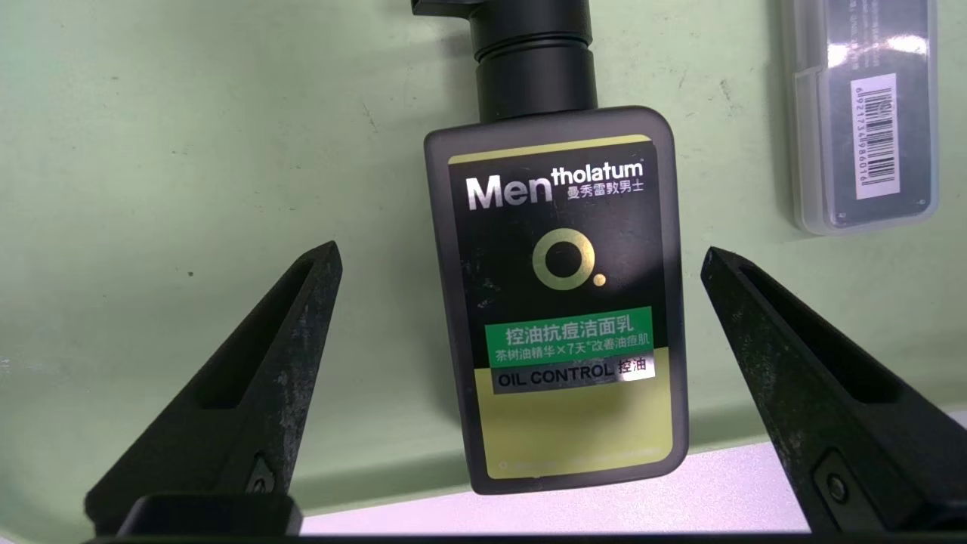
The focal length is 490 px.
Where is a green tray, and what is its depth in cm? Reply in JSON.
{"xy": [189, 150], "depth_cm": 15.4}
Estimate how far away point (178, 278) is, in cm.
16.1
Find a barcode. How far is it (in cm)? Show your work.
Position in the image: (862, 113)
Endpoints: (873, 77), (877, 195)
Apparent size = √((877 - 873)² + (195 - 77)²) = 118 px
Real size ≈ 3.4 cm
Distance from the camera = focal length · real size / apparent size = 490 · 3.4 / 118 = 14.1 cm
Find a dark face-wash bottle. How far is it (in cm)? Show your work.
Position in the image: (559, 302)
Endpoints: (438, 248), (679, 227)
Apparent size = √((679 - 438)² + (248 - 227)²) = 242 px
Real size ≈ 6.2 cm
Distance from the camera = focal length · real size / apparent size = 490 · 6.2 / 242 = 12.6 cm
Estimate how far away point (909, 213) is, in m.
0.143
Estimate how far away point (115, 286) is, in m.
0.161
